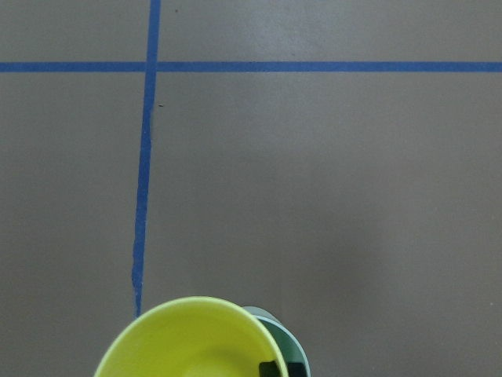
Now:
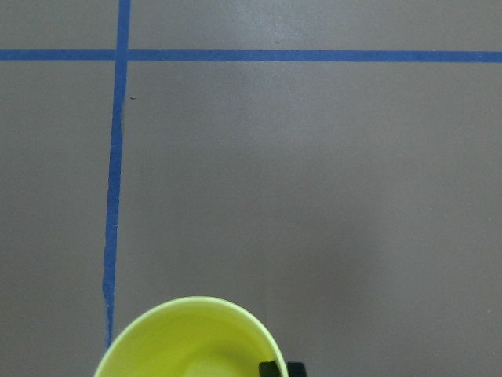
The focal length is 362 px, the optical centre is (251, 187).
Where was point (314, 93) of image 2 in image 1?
[328, 101]
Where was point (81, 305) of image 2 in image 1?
[112, 294]
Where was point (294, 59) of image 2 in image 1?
[309, 70]
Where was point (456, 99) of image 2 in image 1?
[462, 107]
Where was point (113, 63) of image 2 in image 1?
[143, 74]
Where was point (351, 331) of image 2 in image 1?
[360, 323]
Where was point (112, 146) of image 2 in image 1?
[142, 149]
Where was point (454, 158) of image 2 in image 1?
[459, 162]
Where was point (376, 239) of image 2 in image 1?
[385, 237]
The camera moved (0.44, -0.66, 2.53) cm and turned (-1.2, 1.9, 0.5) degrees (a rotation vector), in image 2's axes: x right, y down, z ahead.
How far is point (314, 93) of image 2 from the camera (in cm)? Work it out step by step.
Same point in image 1: (328, 101)
Lens distortion: small
With the camera's turn undone = (328, 101) rotated by (1.2, -1.9, -0.5) degrees = (315, 93)
Parallax in x = 315 − 314 = 1 px, too small to triangulate
Depth by eye ≈ 31.1 cm
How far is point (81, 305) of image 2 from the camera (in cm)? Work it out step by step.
Same point in image 1: (112, 294)
Lens distortion: small
With the camera's turn undone = (112, 294) rotated by (1.2, -1.9, -0.5) degrees = (100, 288)
Parallax in x = 100 − 81 = 19 px
Pixels from centre = 100 − 251 = -151 px
Depth = (focal length × move right − pixels from centre × move ahead) ÷ parallax = (362 × 0.44 − (-151) × 2.53) ÷ 19 = (159.28 − (-382.03)) ÷ 19 = 541.31 ÷ 19 = 28.5 cm
